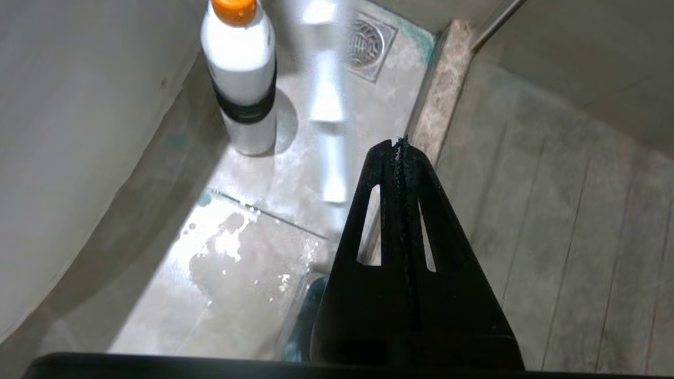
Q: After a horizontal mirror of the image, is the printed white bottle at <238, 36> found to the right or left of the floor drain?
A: right
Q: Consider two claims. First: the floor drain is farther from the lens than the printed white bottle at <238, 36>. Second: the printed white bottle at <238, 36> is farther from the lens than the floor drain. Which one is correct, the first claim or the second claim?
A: the first claim
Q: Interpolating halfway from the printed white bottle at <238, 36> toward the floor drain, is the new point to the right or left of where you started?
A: right
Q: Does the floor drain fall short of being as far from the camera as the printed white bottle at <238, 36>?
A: no
